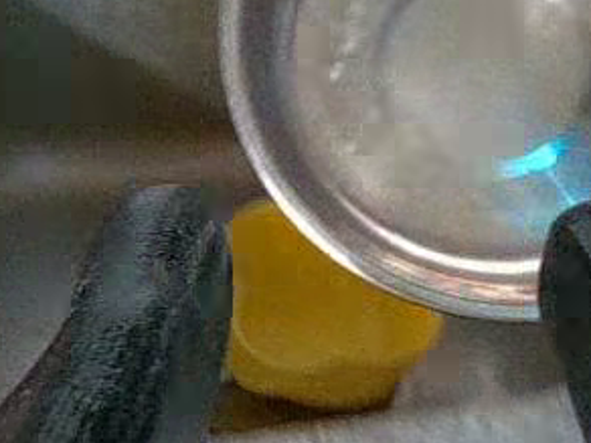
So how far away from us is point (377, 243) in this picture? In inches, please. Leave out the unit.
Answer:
10.0
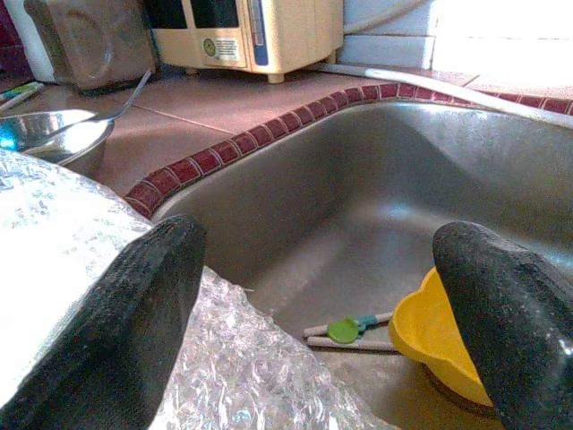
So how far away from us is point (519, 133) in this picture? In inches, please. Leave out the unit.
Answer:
12.6
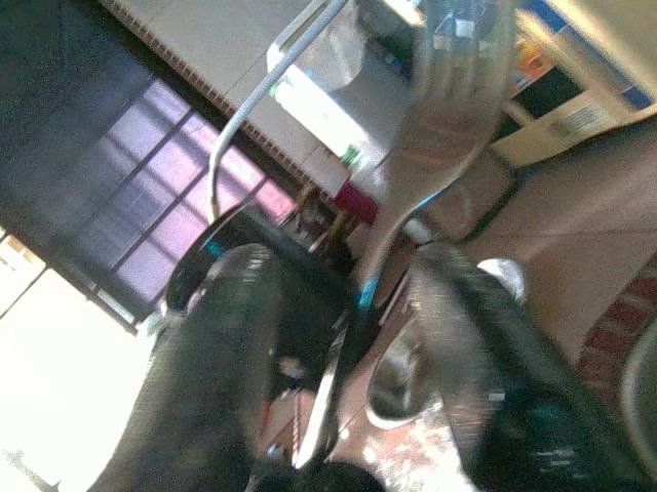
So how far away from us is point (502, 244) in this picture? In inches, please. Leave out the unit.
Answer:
16.8
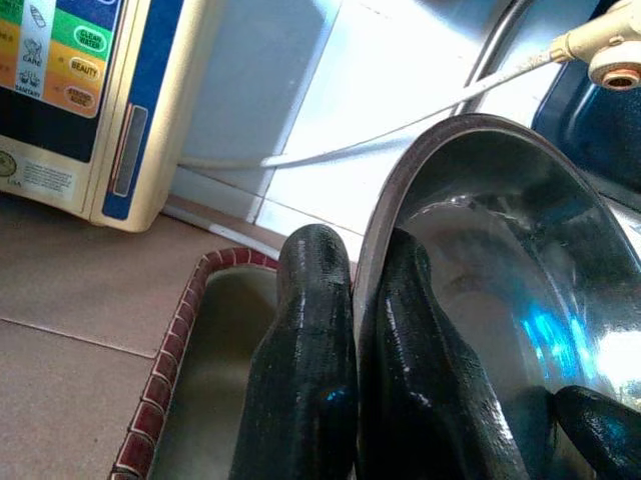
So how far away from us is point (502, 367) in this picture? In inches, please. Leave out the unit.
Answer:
6.4
